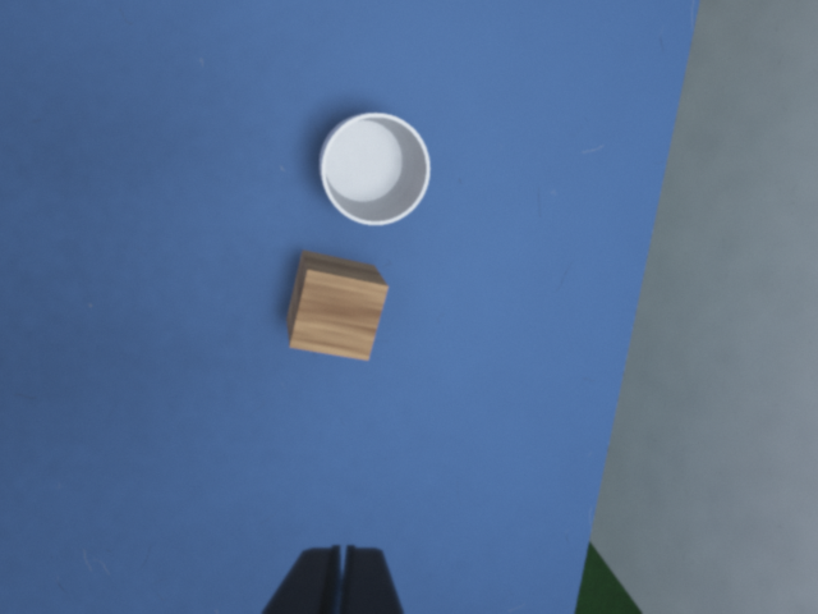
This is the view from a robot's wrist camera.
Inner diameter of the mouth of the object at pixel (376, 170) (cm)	4.7 centimetres
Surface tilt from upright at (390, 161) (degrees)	90°
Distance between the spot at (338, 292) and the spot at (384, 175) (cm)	6.8 centimetres
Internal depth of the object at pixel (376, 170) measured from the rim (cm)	4.0 centimetres
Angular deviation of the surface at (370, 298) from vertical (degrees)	90°
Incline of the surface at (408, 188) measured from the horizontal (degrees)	86°
